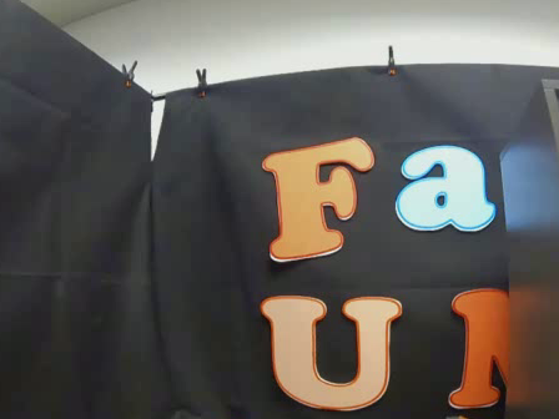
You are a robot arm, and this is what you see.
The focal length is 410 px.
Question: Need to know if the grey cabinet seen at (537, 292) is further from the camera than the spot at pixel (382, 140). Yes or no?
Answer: No

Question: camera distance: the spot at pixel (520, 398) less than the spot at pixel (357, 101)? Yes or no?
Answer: Yes

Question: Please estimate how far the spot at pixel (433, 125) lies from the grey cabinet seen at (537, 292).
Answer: 637 mm

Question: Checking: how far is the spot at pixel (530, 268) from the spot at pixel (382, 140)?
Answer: 597 mm

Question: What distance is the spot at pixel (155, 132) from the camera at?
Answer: 1182 mm

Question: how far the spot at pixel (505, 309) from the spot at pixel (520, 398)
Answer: 281 mm

